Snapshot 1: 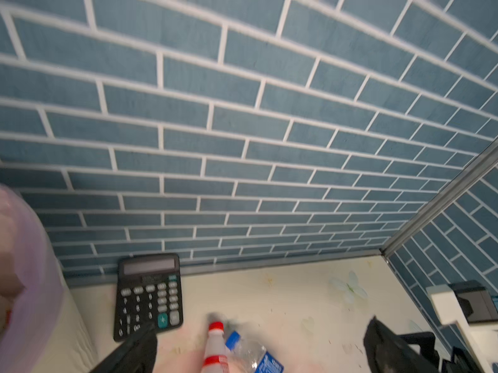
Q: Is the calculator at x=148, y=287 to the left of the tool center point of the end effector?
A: Yes.
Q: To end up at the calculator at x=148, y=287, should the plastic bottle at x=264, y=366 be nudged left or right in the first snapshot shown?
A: left
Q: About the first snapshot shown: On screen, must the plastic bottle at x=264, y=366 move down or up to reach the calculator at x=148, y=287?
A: up
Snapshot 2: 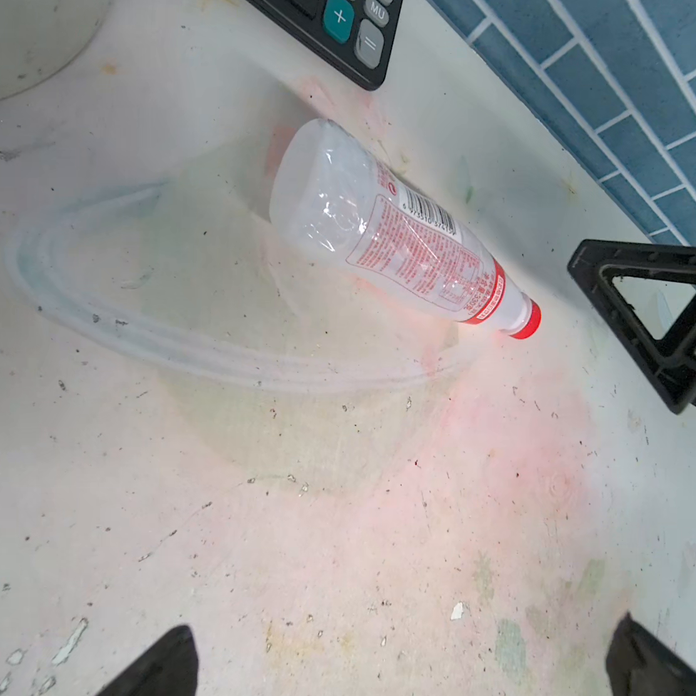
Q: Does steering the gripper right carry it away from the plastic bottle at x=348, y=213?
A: Yes.
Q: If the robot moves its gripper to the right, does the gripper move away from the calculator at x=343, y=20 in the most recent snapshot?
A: Yes.
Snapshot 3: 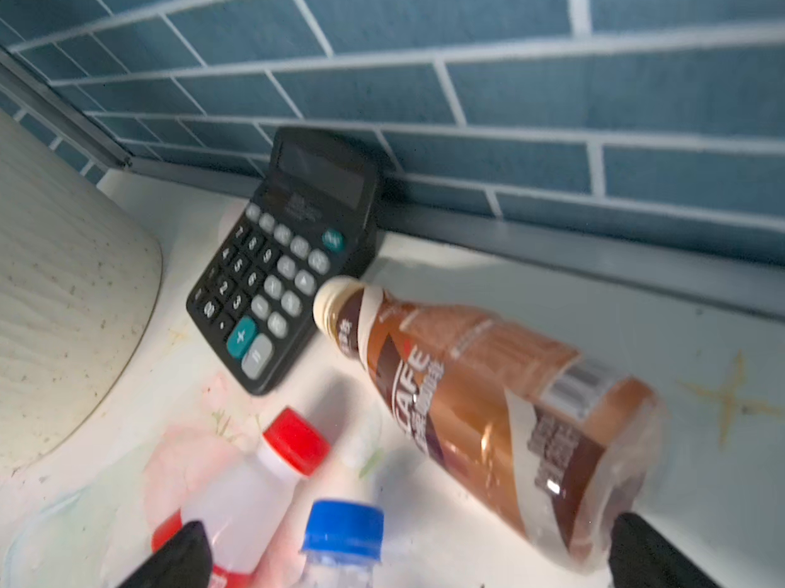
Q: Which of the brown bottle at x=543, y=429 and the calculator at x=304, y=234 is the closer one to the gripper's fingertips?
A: brown bottle
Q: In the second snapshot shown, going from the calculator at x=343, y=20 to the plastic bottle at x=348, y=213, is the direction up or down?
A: down
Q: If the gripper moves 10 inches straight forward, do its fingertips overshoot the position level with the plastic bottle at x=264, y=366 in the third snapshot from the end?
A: Yes.
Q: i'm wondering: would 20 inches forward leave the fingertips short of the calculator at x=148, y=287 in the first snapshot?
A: No.
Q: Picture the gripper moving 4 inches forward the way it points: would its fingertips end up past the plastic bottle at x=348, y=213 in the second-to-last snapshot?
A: No.
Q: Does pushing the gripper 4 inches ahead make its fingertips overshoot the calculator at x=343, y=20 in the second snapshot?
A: No.
